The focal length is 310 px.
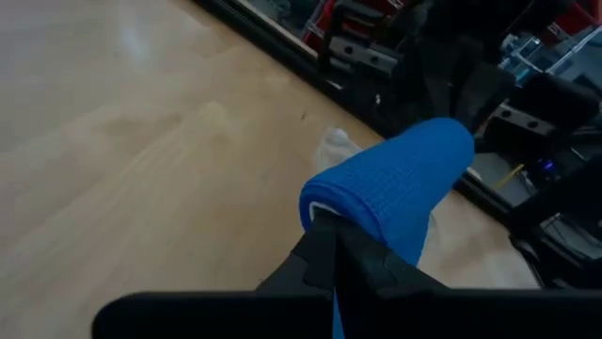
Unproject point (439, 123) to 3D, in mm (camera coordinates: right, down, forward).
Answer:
(71, -25, 158)

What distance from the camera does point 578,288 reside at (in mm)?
579

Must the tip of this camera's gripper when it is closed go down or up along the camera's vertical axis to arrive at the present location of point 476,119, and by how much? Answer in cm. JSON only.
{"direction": "up", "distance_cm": 5.3}

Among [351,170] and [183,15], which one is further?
[183,15]

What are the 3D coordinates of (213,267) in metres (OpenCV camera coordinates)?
(-0.053, 0.057, 0.182)

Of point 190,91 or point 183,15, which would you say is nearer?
point 190,91

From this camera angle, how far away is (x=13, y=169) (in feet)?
0.513

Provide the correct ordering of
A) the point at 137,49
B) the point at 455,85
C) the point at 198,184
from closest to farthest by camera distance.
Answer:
the point at 455,85 → the point at 198,184 → the point at 137,49

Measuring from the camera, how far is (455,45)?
20.5 centimetres

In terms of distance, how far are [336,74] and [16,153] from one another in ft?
0.689

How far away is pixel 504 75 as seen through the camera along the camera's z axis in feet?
0.674

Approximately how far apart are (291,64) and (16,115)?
0.363 meters

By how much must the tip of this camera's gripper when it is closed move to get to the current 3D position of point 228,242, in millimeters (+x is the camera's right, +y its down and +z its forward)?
(-59, 27, 90)

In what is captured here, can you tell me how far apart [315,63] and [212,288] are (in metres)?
0.396

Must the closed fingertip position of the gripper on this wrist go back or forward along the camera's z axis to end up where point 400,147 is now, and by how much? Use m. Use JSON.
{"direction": "forward", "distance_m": 0.027}

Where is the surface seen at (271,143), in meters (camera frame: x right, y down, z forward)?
(-0.032, -0.029, 0.311)

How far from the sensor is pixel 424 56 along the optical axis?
0.648 ft

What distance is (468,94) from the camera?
19.7cm

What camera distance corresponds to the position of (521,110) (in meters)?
0.223

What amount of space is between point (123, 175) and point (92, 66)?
4.53 inches

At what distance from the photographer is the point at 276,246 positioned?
22.1cm

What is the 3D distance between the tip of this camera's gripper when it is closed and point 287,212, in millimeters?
146

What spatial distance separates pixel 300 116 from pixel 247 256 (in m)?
0.232

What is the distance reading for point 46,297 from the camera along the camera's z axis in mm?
129

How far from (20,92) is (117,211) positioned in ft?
0.337

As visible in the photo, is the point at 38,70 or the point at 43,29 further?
the point at 43,29

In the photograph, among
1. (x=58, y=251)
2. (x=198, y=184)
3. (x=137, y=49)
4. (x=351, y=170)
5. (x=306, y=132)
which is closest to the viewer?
(x=351, y=170)
